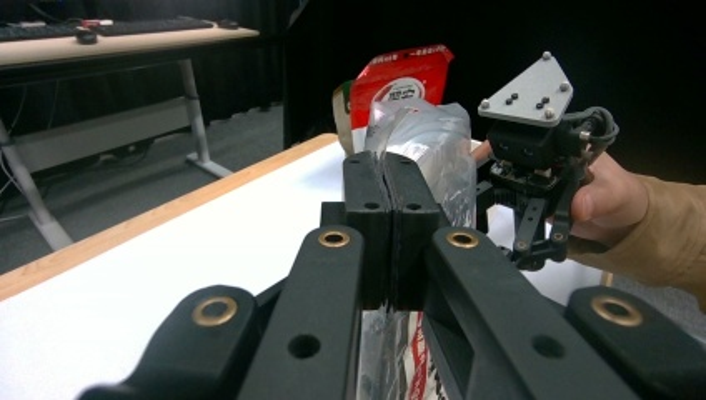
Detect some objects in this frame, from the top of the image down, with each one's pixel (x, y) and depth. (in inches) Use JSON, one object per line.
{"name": "black computer keyboard", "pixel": [117, 29], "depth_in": 51.8}
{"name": "black computer mouse", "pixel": [85, 37], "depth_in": 44.8}
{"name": "wooden desk", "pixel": [27, 62], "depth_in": 36.6}
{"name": "red cardboard box", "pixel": [422, 72], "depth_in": 19.7}
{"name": "wooden desk", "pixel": [82, 315], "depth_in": 14.4}

